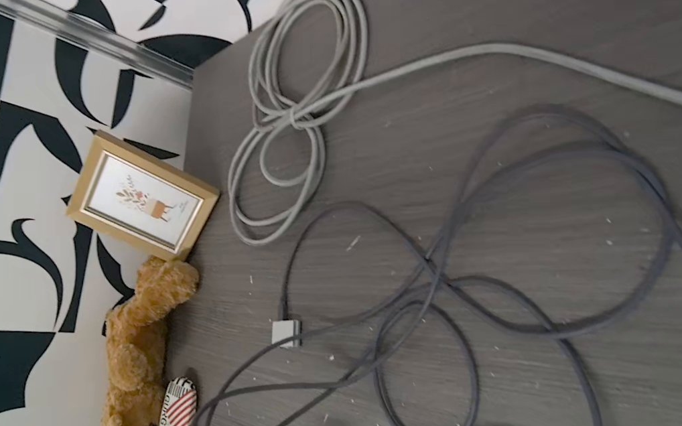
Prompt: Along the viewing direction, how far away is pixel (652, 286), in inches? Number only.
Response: 11.8

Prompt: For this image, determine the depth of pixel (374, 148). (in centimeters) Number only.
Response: 48.7

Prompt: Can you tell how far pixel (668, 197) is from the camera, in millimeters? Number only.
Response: 302

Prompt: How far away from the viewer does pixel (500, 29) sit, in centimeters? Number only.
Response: 40.4

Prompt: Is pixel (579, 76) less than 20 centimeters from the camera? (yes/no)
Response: no

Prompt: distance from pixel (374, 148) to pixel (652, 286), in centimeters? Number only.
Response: 27.1

